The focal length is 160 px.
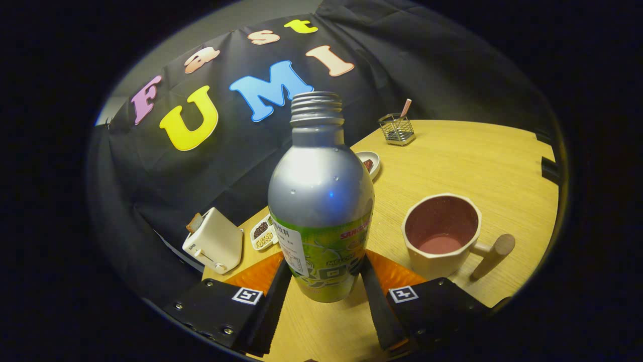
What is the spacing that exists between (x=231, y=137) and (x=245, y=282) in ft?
2.33

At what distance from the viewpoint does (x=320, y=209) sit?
7.5cm

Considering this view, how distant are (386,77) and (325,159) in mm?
1049

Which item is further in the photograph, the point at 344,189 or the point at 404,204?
the point at 404,204

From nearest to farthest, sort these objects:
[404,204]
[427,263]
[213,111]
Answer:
[427,263] < [404,204] < [213,111]

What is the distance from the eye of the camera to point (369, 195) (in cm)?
8.8

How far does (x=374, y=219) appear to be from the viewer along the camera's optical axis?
29.9 cm

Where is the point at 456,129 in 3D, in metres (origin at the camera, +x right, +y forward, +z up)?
(0.451, 0.400, 0.230)

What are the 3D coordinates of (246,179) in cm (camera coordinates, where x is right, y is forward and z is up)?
(-34.9, 66.3, 3.9)

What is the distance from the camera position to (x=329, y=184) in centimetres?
7.6

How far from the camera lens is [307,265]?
0.312 feet

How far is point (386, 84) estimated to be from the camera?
0.75 meters

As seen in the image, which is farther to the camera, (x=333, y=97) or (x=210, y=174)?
(x=210, y=174)

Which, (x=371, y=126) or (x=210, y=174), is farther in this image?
(x=371, y=126)

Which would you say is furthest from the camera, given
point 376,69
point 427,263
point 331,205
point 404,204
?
point 376,69

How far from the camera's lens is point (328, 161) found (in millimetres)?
79

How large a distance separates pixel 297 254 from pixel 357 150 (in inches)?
24.50

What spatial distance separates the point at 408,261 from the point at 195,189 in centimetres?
82.2

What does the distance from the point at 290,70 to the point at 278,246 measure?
0.89 meters

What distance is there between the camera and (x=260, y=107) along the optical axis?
0.62m

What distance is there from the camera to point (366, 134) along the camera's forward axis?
83.1 cm

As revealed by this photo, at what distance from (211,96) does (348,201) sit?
863 mm

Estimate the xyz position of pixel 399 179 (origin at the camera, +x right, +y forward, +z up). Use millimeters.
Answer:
(171, 360, 22)
